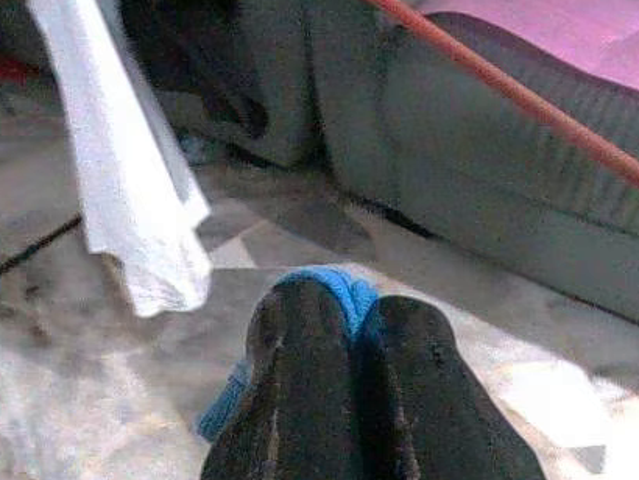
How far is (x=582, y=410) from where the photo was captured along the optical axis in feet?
2.97

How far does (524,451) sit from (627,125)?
2.674 ft

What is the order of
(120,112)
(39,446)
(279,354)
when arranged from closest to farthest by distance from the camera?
(279,354) → (120,112) → (39,446)

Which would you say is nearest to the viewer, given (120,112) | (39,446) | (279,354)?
(279,354)

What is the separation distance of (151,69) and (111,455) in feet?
1.72

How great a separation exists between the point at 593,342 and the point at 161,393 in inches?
26.52

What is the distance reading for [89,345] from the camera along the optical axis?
101.4 cm

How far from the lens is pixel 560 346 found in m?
0.98

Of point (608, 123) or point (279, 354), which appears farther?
point (608, 123)

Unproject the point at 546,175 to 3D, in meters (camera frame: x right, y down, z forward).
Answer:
(0.307, -0.086, 0.872)

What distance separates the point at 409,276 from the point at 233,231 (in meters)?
0.35

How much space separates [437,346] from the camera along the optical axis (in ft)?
0.26

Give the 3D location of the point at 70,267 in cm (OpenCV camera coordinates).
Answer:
(-46.5, 5.2, 116.8)

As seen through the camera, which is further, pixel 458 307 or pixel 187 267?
pixel 458 307

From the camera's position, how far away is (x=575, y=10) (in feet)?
3.00

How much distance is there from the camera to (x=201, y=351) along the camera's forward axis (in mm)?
994

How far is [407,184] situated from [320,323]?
1.01m

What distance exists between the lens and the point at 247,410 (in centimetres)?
6.8

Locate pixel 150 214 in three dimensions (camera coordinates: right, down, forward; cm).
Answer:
(-19.6, -2.9, 73.1)

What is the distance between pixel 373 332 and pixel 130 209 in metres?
0.68

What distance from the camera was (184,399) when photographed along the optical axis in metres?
0.92

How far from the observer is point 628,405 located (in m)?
0.91

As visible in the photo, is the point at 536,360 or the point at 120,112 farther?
the point at 536,360
